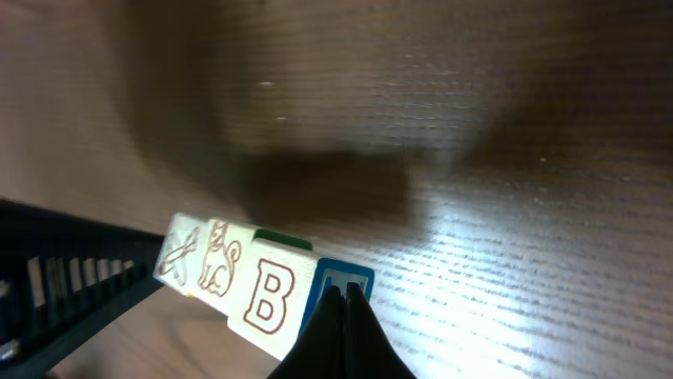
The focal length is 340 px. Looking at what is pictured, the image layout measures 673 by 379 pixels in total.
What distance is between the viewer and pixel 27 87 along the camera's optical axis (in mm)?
282

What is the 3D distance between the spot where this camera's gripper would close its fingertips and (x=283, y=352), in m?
0.019

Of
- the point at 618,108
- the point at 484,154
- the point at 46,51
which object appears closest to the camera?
the point at 618,108

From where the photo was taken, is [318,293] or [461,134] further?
[461,134]

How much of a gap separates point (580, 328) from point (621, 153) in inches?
2.33

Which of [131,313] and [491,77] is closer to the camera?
[491,77]

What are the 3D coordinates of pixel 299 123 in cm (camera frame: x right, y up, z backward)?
(-1.5, 2.9, -15.4)

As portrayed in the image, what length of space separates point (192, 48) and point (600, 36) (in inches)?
6.81

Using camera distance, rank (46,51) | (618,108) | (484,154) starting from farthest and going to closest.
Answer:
(46,51)
(484,154)
(618,108)

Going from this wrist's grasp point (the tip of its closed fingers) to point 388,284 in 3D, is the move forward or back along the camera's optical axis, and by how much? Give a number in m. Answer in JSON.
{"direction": "forward", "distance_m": 0.052}

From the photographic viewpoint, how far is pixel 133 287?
143mm

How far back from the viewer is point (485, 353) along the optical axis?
0.430ft

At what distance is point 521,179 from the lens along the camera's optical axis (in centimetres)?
11.3

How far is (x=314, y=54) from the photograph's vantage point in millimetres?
143

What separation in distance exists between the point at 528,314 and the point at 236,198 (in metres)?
0.142

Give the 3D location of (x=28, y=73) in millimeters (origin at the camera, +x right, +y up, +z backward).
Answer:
(-247, 93, -275)

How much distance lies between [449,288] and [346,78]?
93 mm

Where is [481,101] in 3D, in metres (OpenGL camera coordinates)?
(0.050, 0.029, -0.115)

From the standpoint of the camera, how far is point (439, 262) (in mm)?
134

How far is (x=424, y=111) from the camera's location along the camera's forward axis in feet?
0.410

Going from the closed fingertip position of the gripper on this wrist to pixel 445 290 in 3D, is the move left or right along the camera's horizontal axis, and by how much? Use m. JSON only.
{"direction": "right", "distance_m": 0.044}

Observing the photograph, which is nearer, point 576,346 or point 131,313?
point 576,346

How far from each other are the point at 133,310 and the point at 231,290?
0.203 metres

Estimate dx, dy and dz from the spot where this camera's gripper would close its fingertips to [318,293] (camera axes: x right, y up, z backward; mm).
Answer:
(-4, 5, -3)

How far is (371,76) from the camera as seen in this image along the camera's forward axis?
132 mm

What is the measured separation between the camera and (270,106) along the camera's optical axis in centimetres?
16.0
